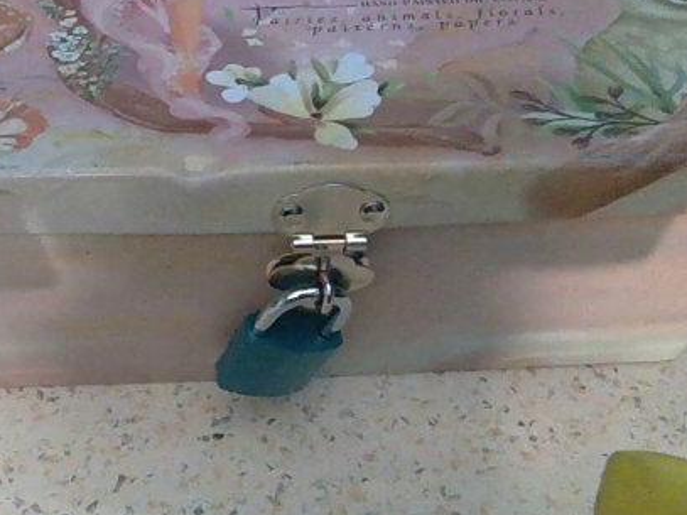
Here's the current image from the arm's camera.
Question: am i left of the lid
Answer: No.

Question: how much further forward from the gripper tips to the lid
[inches] Just the number.
Answer: 3.4

Question: how far is the padlock @ (282, 343) in front of gripper along the direction its pointing
[inches] Just the number.
Answer: 2.2

